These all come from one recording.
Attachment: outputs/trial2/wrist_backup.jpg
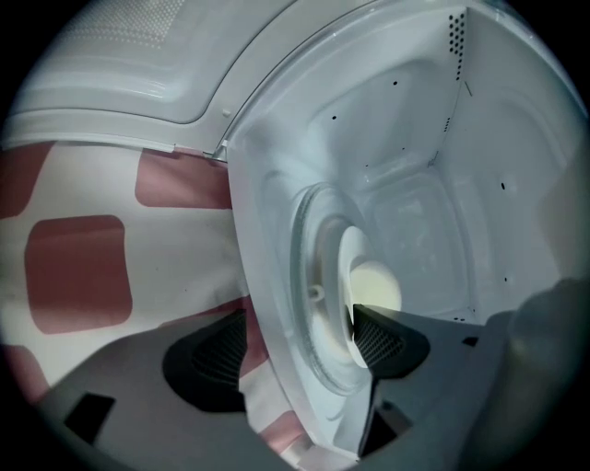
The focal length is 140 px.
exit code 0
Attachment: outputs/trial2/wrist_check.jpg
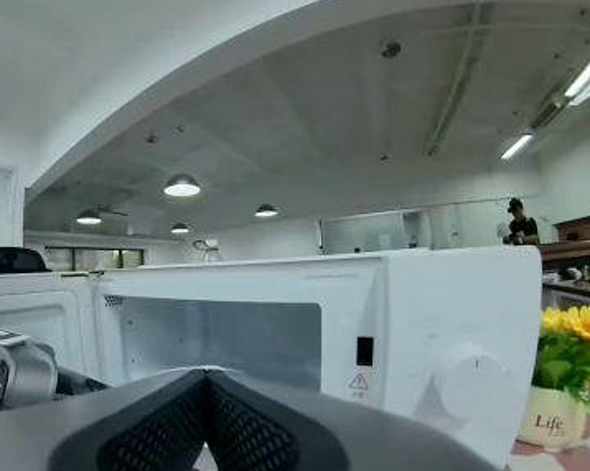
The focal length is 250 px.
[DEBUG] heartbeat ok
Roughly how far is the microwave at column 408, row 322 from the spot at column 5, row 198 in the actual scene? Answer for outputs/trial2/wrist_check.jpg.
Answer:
The microwave at column 408, row 322 and the spot at column 5, row 198 sit about 3698 millimeters from each other.
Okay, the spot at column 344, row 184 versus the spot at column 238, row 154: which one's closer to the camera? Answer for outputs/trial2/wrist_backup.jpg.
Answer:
Between the spot at column 344, row 184 and the spot at column 238, row 154, the lens is nearest to the spot at column 238, row 154.
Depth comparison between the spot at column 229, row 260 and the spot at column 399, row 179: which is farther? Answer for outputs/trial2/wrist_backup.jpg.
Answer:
Of the spot at column 229, row 260 and the spot at column 399, row 179, the camera is farther from the spot at column 399, row 179.
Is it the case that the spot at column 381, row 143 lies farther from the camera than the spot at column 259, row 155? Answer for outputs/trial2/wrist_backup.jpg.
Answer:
Yes
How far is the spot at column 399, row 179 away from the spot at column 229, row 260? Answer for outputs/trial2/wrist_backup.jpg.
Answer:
The vector from the spot at column 399, row 179 to the spot at column 229, row 260 has a length of 296 millimeters.
